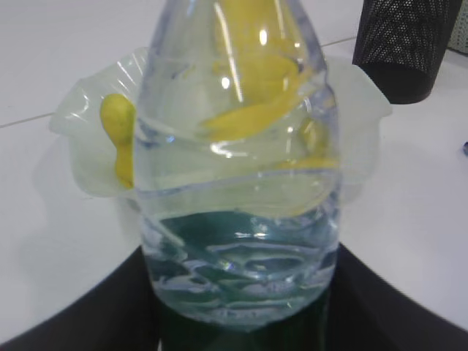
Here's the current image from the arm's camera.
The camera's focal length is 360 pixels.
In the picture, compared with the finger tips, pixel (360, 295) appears lower.
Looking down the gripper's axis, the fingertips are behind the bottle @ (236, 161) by 15.4 centimeters.
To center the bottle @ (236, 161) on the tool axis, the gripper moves 0.2 centimeters to the left and 2.4 centimeters down.
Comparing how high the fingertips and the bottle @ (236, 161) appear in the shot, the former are lower.
